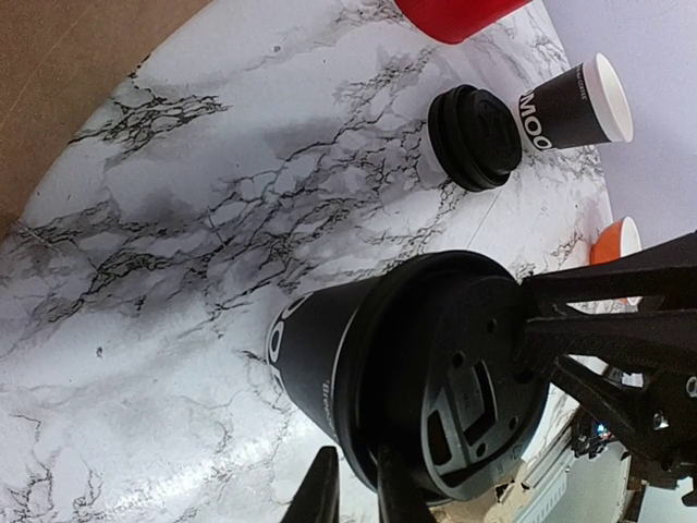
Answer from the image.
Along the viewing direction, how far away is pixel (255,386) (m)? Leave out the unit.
0.186
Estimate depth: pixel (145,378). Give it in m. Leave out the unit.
0.155
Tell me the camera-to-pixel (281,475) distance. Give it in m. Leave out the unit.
0.189
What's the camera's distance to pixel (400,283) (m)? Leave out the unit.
0.107
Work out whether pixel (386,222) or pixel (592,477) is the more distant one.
pixel (592,477)
